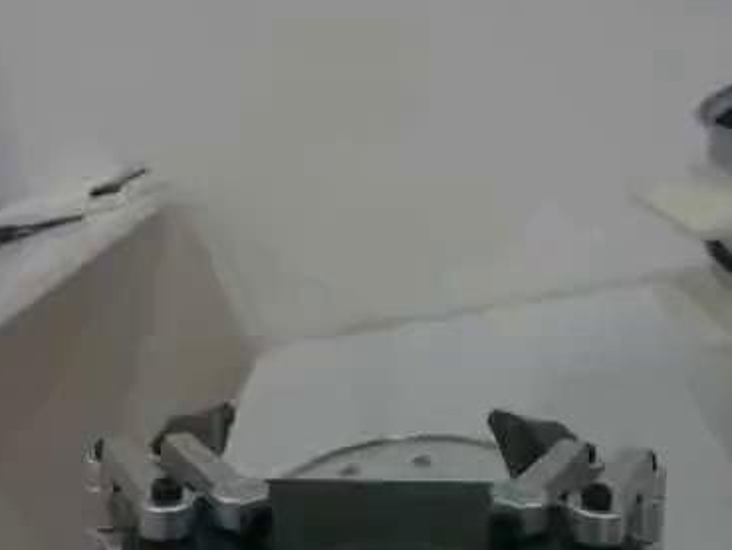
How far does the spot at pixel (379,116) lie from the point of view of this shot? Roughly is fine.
66 cm
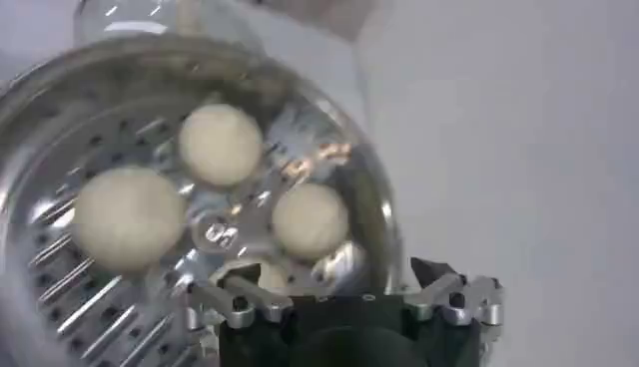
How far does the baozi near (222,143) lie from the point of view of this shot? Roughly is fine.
27 cm
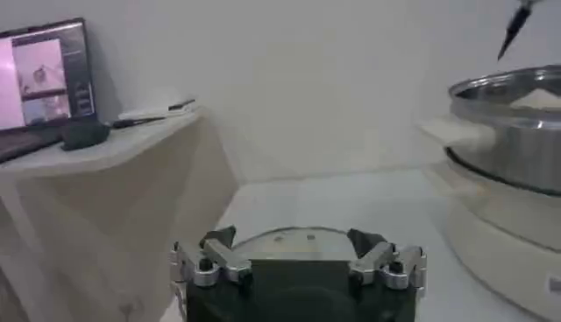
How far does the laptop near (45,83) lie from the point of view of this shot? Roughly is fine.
68 cm
